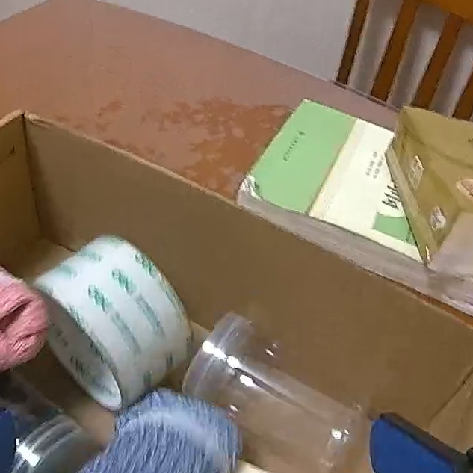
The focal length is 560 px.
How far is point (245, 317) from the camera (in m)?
0.30
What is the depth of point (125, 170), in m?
0.28
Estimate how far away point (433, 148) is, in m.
0.36
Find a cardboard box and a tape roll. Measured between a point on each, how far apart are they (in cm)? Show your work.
Cardboard box: pixel (28, 190), depth ≈ 33.6 cm
Tape roll: pixel (120, 332), depth ≈ 24.3 cm
Difference across the image ≈ 10.8 cm
Depth difference = 33.6 - 24.3 = 9.3 cm
Straight-line distance = √(difference across the image² + depth difference²) = √(10.8² + 9.3²) = 14.3 cm
